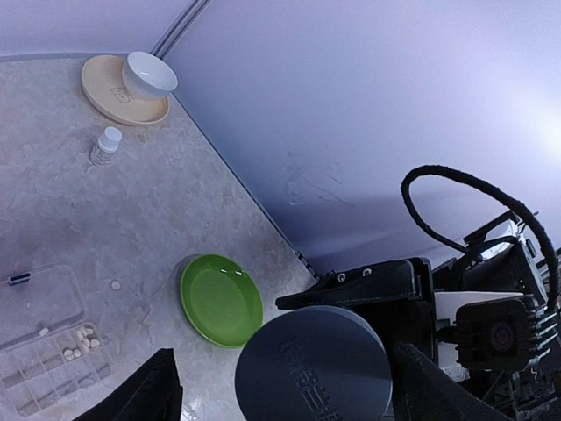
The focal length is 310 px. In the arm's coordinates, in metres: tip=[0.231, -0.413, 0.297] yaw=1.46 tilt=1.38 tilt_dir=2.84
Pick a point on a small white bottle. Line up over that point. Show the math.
Small white bottle: at (106, 146)
Where the gripper would land: (285, 364)
Gap right in the image ≈ -0.116 m
Gap up in the image ≈ 0.319 m
Image right, in the arm's axes = (cos(yaw), sin(yaw)) = (cos(1.46), sin(1.46)) = (0.111, 0.994)
Image up, in the arm's axes = (-sin(yaw), cos(yaw)) = (-0.994, 0.111)
Move = gap right × image right + gap up × image up = -0.116 × (0.111, 0.994) + 0.319 × (-0.994, 0.111) = (-0.330, -0.080) m
Goal = tip + move = (0.231, -0.413) + (-0.330, -0.080) = (-0.099, -0.493) m
Length of the move = √((-0.330)² + (-0.080)²) = 0.340 m
Lined up before moving (within 0.02 m)? 0.340 ≥ 0.02, so no
